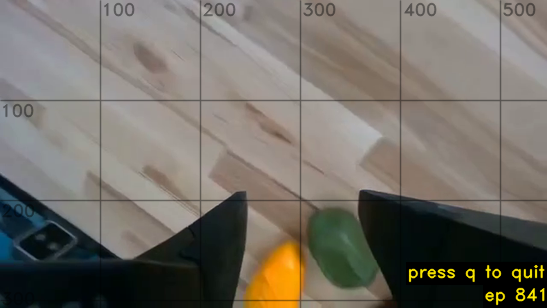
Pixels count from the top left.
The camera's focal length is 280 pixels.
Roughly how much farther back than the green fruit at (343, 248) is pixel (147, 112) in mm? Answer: 48 mm
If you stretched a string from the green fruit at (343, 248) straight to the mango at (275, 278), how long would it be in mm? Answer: 67 mm
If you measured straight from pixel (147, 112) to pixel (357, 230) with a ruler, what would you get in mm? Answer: 219 mm
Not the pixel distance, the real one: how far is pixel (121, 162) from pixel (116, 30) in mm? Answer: 131 mm
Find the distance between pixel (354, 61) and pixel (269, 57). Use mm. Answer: 65 mm
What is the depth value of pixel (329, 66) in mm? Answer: 212 mm
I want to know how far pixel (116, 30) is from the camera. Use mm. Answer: 243 mm
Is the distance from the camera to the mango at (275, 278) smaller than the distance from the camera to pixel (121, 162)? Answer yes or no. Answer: Yes
